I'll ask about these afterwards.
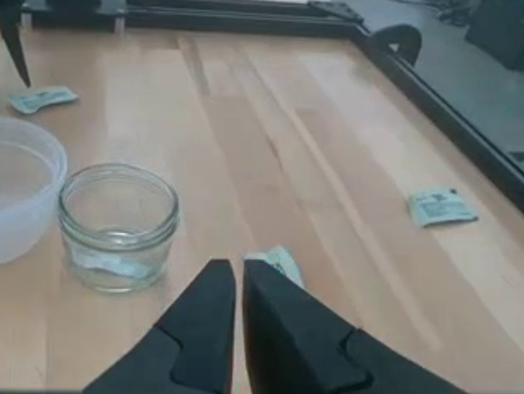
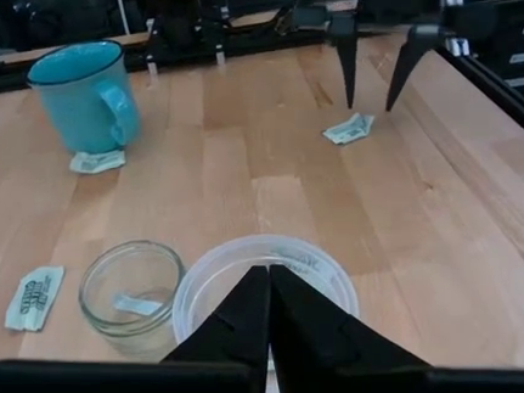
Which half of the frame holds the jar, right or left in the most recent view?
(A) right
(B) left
B
